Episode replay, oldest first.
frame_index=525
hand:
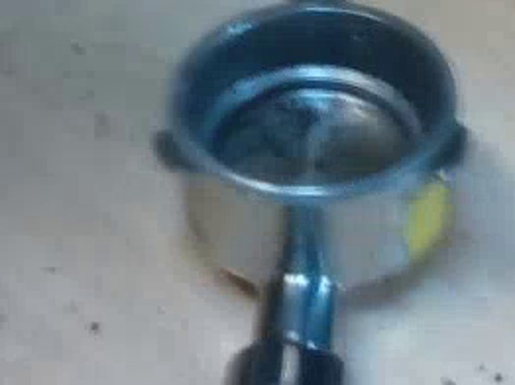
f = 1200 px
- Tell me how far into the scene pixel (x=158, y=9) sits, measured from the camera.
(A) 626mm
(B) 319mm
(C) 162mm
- (B) 319mm
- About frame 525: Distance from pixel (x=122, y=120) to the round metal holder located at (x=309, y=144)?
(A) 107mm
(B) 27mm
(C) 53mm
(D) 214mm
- (C) 53mm
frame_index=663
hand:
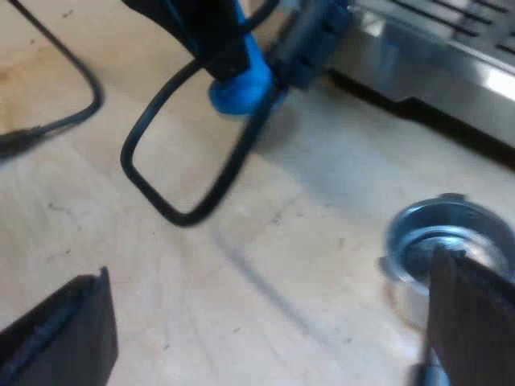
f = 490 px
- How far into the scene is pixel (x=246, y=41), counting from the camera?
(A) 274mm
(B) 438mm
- (A) 274mm
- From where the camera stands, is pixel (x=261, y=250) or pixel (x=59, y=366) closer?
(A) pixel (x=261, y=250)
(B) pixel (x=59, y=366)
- (B) pixel (x=59, y=366)
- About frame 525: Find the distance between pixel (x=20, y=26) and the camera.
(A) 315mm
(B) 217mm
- (A) 315mm
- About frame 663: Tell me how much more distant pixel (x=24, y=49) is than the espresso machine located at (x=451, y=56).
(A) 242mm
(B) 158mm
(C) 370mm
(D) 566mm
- (B) 158mm
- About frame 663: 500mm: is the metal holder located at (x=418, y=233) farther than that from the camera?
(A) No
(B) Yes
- (A) No
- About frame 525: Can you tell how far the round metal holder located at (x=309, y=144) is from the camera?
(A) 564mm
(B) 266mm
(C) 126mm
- (B) 266mm
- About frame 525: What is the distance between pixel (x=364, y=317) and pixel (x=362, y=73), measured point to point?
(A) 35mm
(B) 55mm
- (B) 55mm
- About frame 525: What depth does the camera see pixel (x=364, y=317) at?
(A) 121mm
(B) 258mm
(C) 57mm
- (B) 258mm
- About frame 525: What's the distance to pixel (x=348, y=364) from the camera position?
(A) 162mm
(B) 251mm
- (B) 251mm
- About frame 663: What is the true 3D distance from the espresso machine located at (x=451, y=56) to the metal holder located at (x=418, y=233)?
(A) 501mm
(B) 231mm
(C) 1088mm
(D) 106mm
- (D) 106mm
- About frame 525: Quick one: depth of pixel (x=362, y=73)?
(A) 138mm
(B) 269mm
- (B) 269mm
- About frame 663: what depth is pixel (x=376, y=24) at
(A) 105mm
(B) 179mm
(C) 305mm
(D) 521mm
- (C) 305mm
